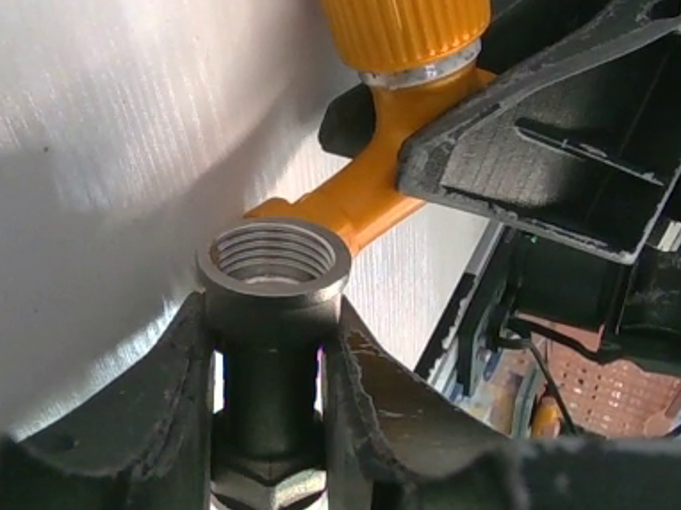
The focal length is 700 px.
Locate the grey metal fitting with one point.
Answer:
[273, 273]

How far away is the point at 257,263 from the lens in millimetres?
119

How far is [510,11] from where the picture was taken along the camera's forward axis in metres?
0.197

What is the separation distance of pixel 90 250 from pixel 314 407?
4.9 centimetres

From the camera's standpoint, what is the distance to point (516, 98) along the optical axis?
0.165 metres

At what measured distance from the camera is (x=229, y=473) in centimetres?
11.9

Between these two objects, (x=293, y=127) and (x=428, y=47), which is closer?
(x=428, y=47)

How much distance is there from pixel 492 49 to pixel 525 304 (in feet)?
0.999

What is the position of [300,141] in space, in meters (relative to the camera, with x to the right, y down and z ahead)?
(-0.011, -0.031, 0.186)

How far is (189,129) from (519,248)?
36.6 centimetres

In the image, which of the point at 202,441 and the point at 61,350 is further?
the point at 61,350

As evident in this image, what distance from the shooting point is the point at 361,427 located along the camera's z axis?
0.270 ft

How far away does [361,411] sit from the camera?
0.088m

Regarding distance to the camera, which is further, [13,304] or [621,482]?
[13,304]

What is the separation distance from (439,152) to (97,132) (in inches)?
3.10

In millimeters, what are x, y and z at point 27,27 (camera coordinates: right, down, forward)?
(-47, -34, 98)

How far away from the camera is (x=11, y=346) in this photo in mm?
111

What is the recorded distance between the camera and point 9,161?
0.101 m
